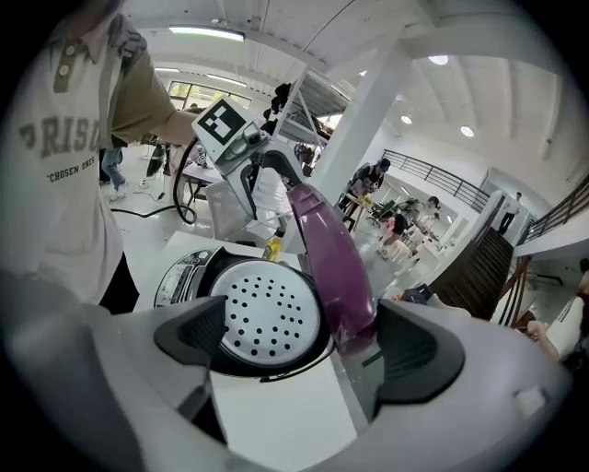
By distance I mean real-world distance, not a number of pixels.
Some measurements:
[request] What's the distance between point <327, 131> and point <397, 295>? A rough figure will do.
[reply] Point <327, 131> and point <397, 295> sit about 166 cm from each other.
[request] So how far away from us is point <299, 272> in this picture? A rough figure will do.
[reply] The distance from the camera to point <299, 272> comes out to 38 cm.
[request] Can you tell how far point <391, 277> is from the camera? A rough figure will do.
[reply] Point <391, 277> sits 217 cm from the camera.
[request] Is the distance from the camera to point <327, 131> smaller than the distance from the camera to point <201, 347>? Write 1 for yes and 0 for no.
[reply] 0
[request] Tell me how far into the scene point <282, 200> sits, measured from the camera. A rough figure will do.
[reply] Point <282, 200> has a depth from the camera of 182 cm.
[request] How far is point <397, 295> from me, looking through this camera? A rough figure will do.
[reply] Point <397, 295> is at a depth of 85 cm.
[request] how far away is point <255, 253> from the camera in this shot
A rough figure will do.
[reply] Along the camera's viewing axis, point <255, 253> is 62 cm out.
